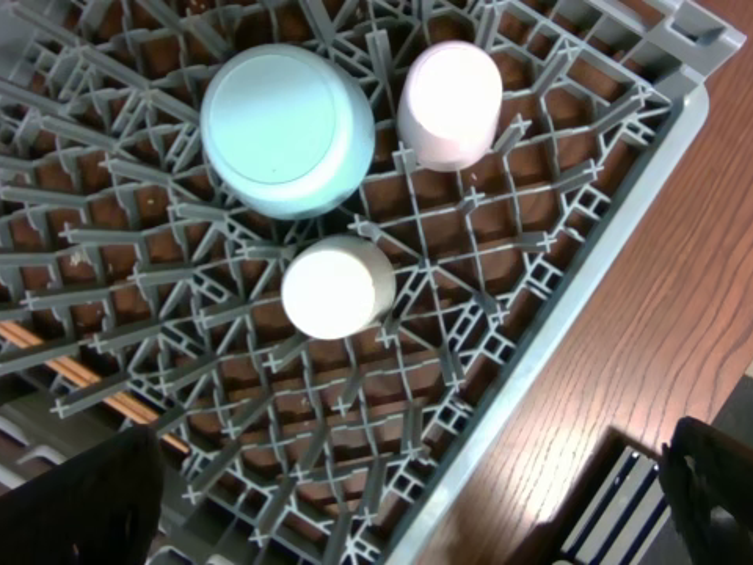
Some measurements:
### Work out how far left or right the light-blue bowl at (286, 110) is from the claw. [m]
left by 0.076 metres

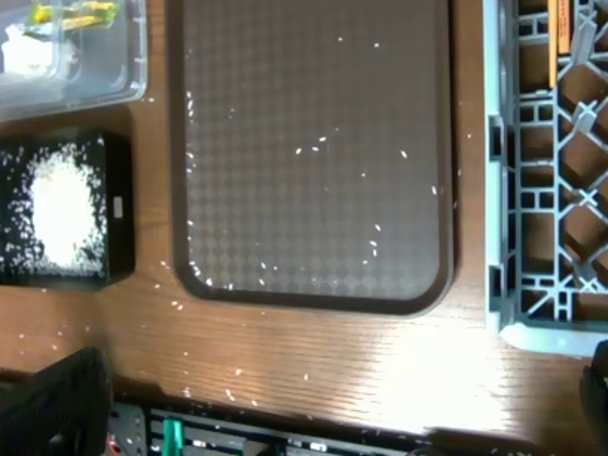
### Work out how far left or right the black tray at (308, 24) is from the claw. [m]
left by 0.032 metres

